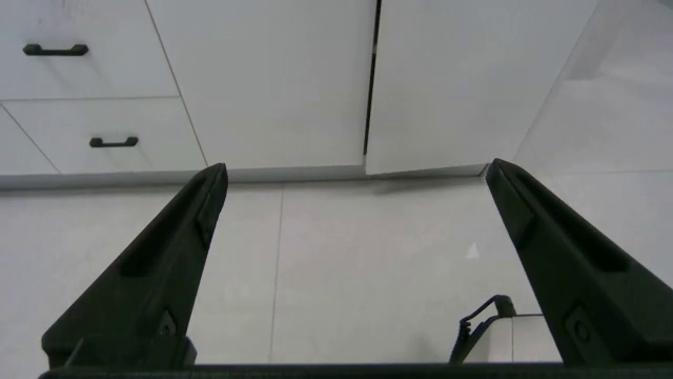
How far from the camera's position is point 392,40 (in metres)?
0.633

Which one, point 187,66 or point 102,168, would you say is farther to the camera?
point 102,168

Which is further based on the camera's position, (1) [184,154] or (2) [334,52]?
(1) [184,154]

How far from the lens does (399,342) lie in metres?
0.689

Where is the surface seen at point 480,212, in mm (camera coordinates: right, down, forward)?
(371, 39, 898)

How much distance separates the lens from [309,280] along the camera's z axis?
77.3cm

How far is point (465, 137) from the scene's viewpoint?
814 mm

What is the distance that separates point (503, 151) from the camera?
856 mm

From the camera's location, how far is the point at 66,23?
58.7cm

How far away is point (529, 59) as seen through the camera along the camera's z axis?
676 millimetres

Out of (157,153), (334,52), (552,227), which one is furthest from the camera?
(157,153)

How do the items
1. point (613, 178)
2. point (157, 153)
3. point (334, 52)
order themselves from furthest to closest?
1. point (613, 178)
2. point (157, 153)
3. point (334, 52)

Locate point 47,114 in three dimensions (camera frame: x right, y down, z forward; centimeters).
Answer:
(-61.2, -17.6, 72.2)

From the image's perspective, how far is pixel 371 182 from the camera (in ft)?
3.141

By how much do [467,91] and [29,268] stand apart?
3.454 feet

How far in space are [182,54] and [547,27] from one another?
2.210ft

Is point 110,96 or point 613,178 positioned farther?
point 613,178

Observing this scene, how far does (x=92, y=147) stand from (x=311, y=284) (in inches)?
23.50

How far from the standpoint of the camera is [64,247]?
82.3 centimetres

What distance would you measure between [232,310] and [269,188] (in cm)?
33.9

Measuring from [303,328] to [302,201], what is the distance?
0.333 m

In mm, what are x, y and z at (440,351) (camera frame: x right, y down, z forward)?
(202, 303, 679)

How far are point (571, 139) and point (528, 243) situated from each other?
124.8 centimetres
